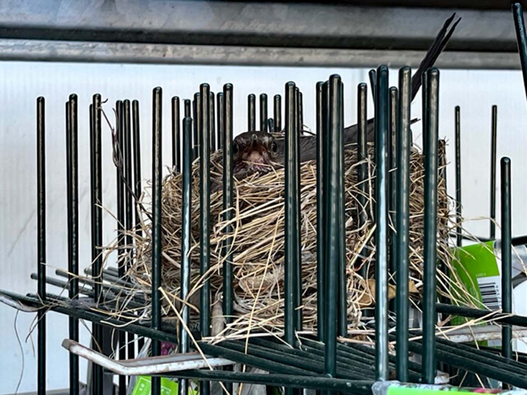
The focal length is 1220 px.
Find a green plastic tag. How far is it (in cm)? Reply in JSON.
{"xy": [477, 276], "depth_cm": 69.2}
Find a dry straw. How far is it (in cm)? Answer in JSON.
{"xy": [270, 247], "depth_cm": 63.3}
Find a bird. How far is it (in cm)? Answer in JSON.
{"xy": [273, 147], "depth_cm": 79.6}
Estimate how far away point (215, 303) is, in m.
0.62
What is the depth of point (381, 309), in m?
0.49
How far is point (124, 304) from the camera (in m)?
0.68
